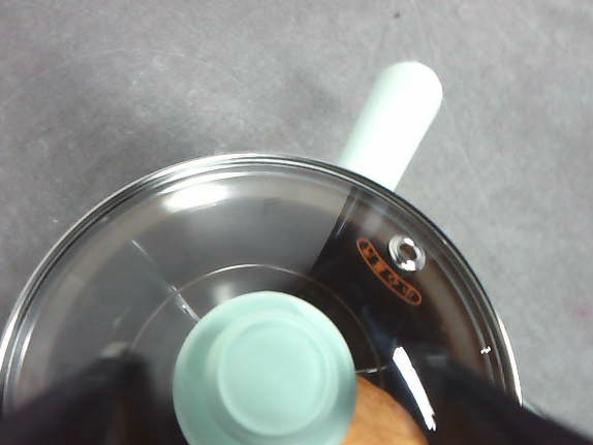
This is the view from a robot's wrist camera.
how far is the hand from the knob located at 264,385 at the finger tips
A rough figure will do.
2 centimeters

